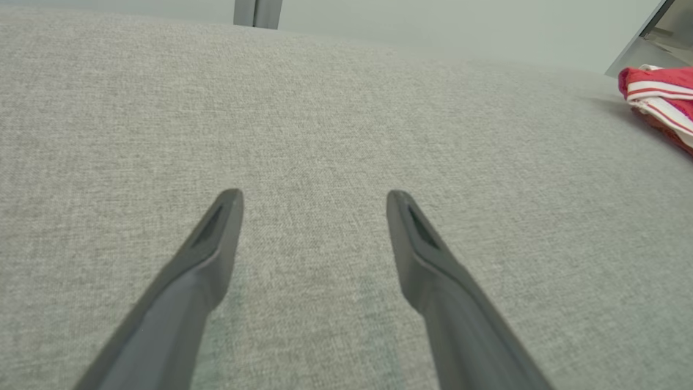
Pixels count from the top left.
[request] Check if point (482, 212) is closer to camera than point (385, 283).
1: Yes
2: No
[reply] 2
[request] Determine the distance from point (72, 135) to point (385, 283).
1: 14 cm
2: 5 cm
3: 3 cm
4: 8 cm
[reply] 1
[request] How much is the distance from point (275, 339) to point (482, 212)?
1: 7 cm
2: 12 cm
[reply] 2
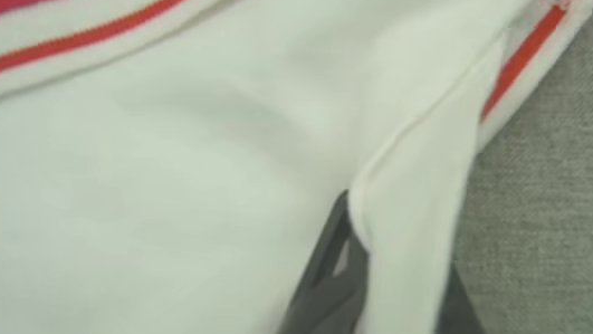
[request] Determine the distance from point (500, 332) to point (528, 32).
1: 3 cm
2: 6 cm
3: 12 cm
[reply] 2
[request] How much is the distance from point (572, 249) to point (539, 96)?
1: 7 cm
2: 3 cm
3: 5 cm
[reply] 2
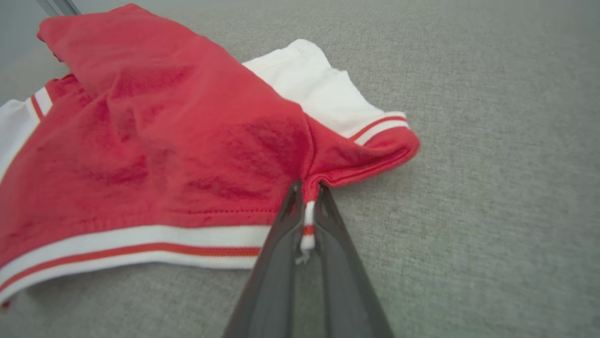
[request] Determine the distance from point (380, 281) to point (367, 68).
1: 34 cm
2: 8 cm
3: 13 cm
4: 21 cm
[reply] 3
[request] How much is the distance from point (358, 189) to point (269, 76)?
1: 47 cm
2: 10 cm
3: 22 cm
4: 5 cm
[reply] 2
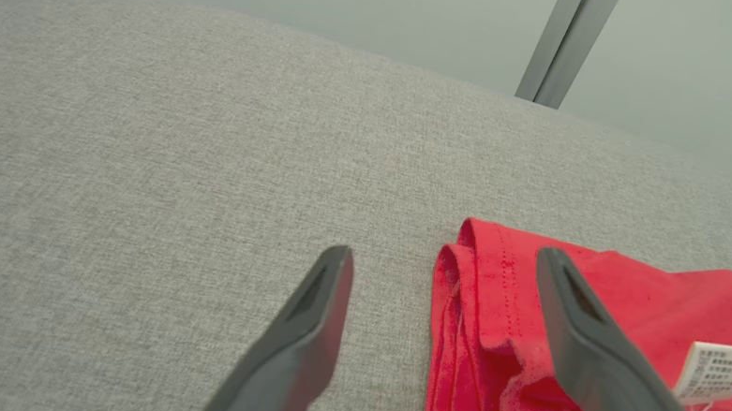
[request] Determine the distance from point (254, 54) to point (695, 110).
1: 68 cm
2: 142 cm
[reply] 1
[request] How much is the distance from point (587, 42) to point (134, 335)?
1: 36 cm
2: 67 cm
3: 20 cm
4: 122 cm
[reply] 2
